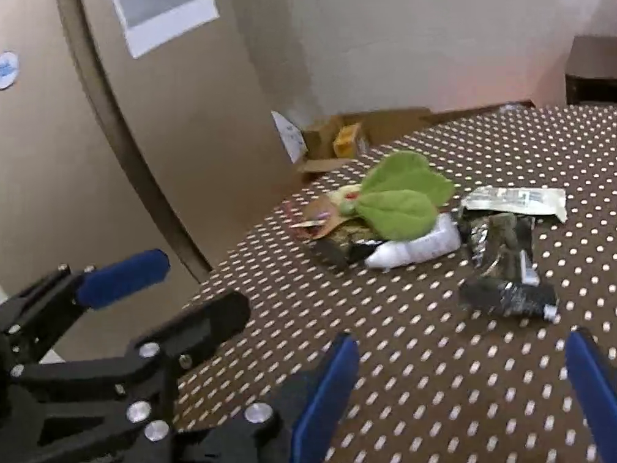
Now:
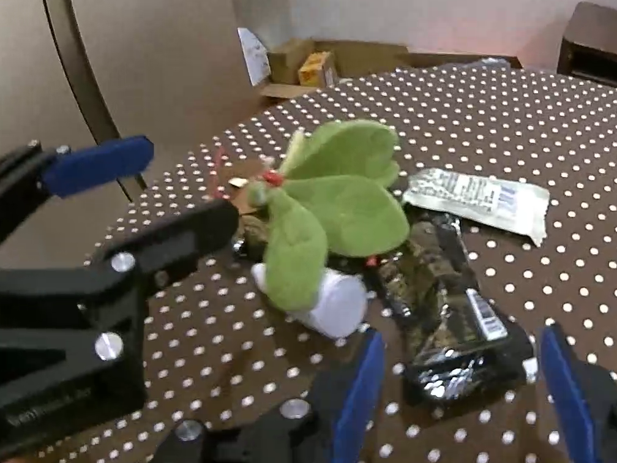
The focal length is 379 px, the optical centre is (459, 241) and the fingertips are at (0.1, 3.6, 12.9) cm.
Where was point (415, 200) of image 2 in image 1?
[469, 204]
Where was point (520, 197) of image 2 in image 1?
[545, 195]
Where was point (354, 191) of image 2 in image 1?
[412, 202]
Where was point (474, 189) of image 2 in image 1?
[511, 194]
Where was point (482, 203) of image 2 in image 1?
[518, 200]
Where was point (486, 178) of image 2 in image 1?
[518, 188]
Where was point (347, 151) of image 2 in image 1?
[401, 173]
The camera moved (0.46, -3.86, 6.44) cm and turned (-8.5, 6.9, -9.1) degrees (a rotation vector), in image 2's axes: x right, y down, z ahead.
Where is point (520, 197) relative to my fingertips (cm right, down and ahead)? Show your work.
Same point in image 1: (545, 195)
Lens distortion: small
Corrected for the turn = (545, 195) rotated by (8.5, -6.9, 9.1) degrees = (510, 149)
Parallax in y = 149 - 197 = -48 px
Pixels from centre = 149 - 241 = -92 px
Depth = (focal length * move down - pixels from centre * move ahead) / parallax = (379 * (-3.86) - (-92) * 6.44) / (-48) = (-1462.94 - (-592.48)) / (-48) = -870.46 / (-48) = 18.1 cm
Right of the camera = (x - centre x) * depth / focal length = (520 - 459) * 18.1 / 379 = 2.9 cm
Down from the camera = (y - centre y) * depth / focal length = (197 - 241) * 18.1 / 379 = -2.1 cm
From the fingertips = (right, down, depth) - fingertips = (2.9, -2.1, 18.1) - (0.1, 3.6, 12.9) = (2.8, -5.7, 5.2) cm
Would the fingertips close on that exact spot? no
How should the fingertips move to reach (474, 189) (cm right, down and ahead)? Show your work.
Same point in image 1: (511, 194)
Lens distortion: small
Corrected for the turn = (511, 194) rotated by (8.5, -6.9, 9.1) degrees = (477, 142)
Parallax in y = 142 - 189 = -47 px
Pixels from centre = 142 - 241 = -99 px
Depth = (focal length * move down - pixels from centre * move ahead) / parallax = (379 * (-3.86) - (-99) * 6.44) / (-47) = (-1462.94 - (-637.56)) / (-47) = -825.38 / (-47) = 17.6 cm
Right of the camera = (x - centre x) * depth / focal length = (474 - 459) * 17.6 / 379 = 0.7 cm
Down from the camera = (y - centre y) * depth / focal length = (189 - 241) * 17.6 / 379 = -2.4 cm
From the fingertips = (right, down, depth) - fingertips = (0.7, -2.4, 17.6) - (0.1, 3.6, 12.9) = (0.6, -6.0, 4.7) cm
Would the fingertips close on that exact spot? no
